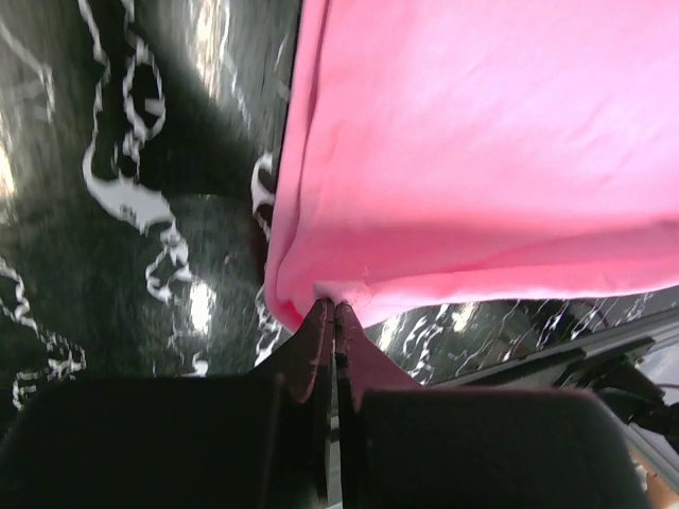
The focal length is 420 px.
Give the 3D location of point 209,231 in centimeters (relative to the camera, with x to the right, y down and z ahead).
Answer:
(-5.1, -1.0, 16.2)

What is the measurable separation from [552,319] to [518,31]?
0.928ft

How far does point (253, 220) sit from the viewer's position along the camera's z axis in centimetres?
16.7

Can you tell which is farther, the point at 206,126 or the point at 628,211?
the point at 628,211

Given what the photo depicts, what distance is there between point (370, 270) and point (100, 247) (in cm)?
11.7

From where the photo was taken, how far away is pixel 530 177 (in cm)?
22.1

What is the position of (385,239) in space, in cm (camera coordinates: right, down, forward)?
(2.2, -0.9, 20.2)

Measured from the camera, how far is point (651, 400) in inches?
18.67

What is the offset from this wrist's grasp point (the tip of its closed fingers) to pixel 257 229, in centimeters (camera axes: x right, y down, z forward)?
(-3.3, -3.1, 2.2)

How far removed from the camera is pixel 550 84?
19.1cm

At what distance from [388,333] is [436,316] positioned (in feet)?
0.124

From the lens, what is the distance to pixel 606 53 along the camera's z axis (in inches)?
7.66

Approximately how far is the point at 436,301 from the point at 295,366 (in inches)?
6.17

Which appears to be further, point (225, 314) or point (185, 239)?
point (225, 314)

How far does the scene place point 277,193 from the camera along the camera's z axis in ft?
0.539

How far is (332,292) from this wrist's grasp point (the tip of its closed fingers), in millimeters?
16

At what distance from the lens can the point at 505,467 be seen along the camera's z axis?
0.029m

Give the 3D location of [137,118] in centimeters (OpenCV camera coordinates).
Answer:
(-6.3, -4.3, 12.6)

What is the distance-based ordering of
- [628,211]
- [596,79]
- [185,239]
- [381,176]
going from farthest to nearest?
[628,211] → [596,79] → [381,176] → [185,239]

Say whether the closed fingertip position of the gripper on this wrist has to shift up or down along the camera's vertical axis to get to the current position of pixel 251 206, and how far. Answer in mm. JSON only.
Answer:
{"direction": "up", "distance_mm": 40}

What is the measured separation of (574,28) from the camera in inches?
7.01

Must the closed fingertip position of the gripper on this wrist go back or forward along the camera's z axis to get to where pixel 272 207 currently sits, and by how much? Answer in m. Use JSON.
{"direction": "forward", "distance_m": 0.019}

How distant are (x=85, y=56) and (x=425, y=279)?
0.172 metres

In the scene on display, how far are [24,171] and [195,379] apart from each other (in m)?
0.125

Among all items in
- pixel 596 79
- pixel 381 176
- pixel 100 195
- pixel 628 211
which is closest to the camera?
pixel 100 195

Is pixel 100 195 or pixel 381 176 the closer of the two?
pixel 100 195

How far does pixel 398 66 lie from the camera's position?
153 millimetres
